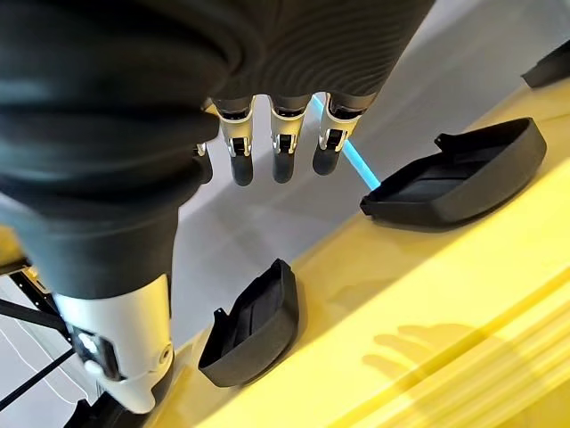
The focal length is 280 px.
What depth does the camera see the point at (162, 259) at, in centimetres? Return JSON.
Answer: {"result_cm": 6.7}
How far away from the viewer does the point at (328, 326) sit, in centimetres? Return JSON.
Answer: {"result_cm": 24.9}
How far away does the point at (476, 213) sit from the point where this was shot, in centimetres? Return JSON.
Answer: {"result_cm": 22.4}
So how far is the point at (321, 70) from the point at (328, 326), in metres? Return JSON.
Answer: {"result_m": 0.216}
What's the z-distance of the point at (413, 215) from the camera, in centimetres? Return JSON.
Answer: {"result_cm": 27.5}
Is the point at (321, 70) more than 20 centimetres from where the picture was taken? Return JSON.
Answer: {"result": false}
